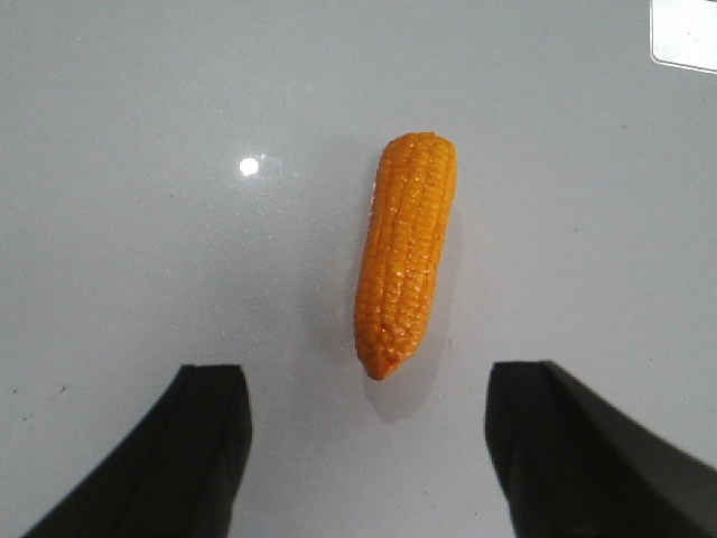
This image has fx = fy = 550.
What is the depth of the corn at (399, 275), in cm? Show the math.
True span ≈ 13.2 cm
Endpoints: (382, 378), (424, 132)
Apparent span = √((424 - 382)² + (378 - 132)²) = 250 px
Depth = focal length × true span / apparent span = 550 × 13.2 / 250 = 29.0 cm
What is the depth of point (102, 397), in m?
0.283
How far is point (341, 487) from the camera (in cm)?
27.1
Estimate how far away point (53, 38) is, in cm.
37.1
